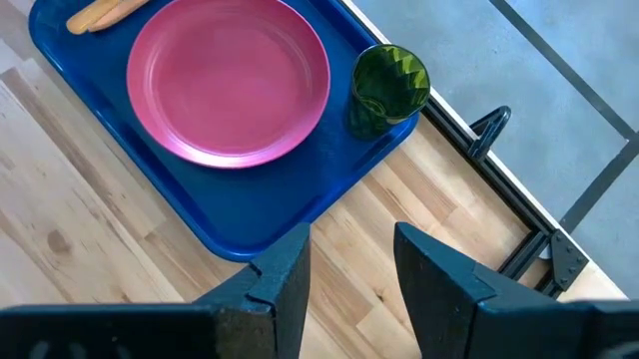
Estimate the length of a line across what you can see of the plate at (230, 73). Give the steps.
Real size ≈ 24.9 cm
Opposite edges: (127, 84), (328, 84)
Size in pixels = 328 − 127 = 201 px
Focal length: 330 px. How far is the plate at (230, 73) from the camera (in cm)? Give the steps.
Distance = focal length × real size / size in pixels = 330 × 24.9 / 201 = 40.9 cm
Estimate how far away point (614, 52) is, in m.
1.681
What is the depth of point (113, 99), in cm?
42.2
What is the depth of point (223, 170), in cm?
42.5
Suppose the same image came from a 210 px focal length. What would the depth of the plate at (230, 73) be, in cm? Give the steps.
Distance = focal length × real size / size in pixels = 210 × 24.9 / 201 = 26.0 cm
